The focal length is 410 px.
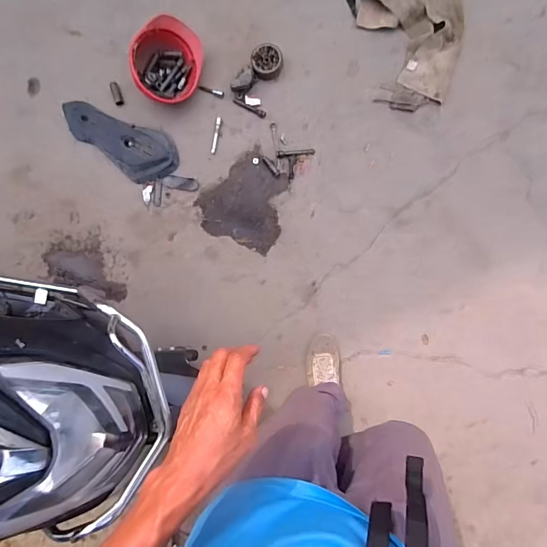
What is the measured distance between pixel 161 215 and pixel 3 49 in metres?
0.840

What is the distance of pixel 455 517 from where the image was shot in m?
1.330

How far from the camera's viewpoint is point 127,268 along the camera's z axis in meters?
1.398

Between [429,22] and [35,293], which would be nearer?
[35,293]

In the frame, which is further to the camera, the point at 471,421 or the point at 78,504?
the point at 471,421

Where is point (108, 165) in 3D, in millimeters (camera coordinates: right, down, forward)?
(-572, -373, 1405)

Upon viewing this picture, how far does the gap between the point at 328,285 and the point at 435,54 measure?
0.826 meters

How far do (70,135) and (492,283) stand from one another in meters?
1.522

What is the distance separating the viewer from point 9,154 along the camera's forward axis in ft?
4.868

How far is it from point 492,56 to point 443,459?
134.1cm

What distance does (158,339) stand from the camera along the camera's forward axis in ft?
4.404

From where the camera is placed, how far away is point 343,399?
4.261 ft

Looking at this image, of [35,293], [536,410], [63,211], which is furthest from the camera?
[63,211]

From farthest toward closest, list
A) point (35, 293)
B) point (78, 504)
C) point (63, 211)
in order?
point (63, 211), point (35, 293), point (78, 504)

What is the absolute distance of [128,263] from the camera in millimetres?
1400

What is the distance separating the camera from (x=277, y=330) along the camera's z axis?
1349 millimetres

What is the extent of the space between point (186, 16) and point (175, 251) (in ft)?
2.804

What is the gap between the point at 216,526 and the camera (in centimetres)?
48.9

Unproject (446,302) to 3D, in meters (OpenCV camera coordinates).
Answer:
(0.570, 0.096, 1.334)

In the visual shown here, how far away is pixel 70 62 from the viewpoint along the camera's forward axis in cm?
144.5

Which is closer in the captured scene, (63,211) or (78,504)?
(78,504)

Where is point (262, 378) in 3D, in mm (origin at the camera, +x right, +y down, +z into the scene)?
(-37, 339, 1315)

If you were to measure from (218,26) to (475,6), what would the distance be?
88.2 centimetres
